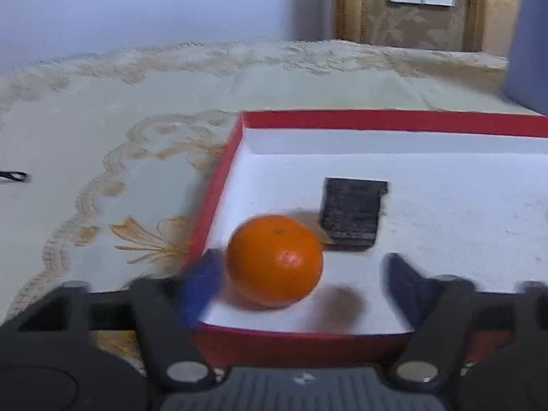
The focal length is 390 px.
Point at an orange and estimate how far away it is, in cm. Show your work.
Location: (275, 255)
Edge pixels: (274, 215), (274, 307)
Span in pixels = 307 − 215 = 92 px
Physical span ≈ 4.0 cm
Depth = focal length × physical span ÷ span in pixels = 390 × 4.0 ÷ 92 = 17.0 cm
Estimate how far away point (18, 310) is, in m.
0.152
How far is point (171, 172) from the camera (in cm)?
27.1
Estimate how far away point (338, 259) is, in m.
0.197
